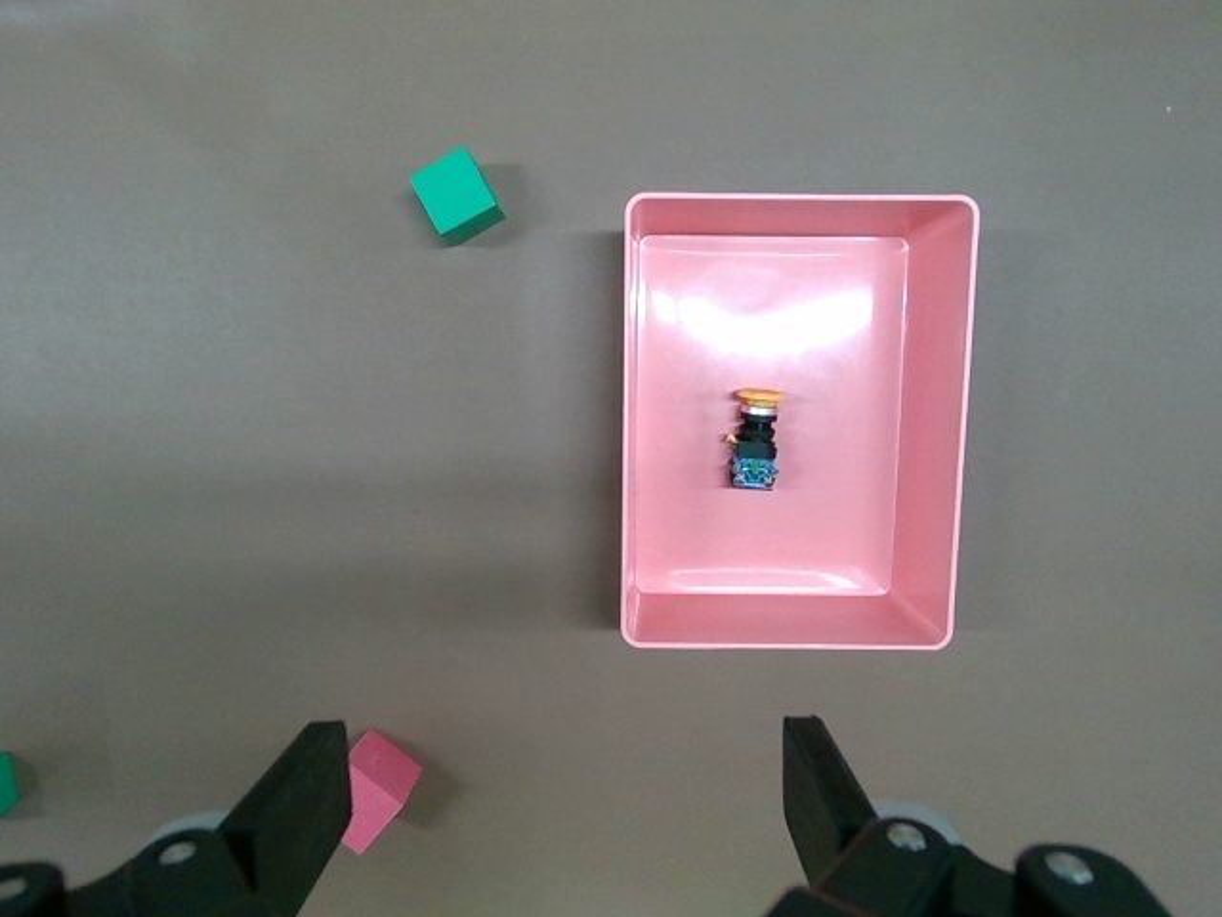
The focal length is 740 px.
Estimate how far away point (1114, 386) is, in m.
0.60
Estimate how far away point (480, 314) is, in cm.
60.6
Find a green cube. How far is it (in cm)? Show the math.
Position in the image: (455, 195)
Opposite edges: (437, 160), (476, 232)
Apparent size = √((476 − 437)² + (232 − 160)²) = 82 px
Actual size ≈ 5.8 cm
Depth = focal length × actual size / apparent size = 740 × 5.8 / 82 = 52.3 cm
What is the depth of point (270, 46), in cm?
58.3
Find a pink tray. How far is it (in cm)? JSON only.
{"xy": [829, 300], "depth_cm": 59.6}
